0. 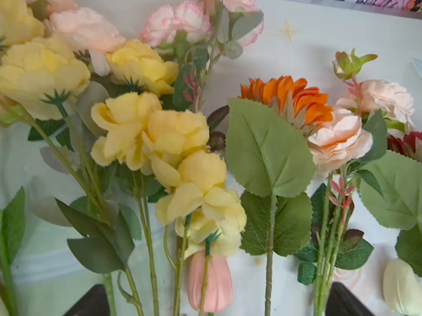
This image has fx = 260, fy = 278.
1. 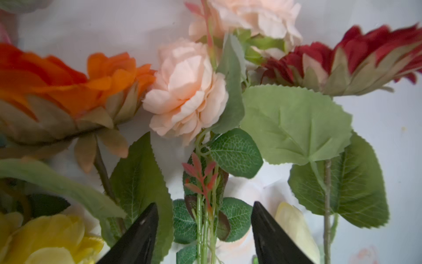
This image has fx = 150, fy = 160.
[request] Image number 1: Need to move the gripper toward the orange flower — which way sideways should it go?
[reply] Left
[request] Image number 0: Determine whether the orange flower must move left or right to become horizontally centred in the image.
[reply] Left
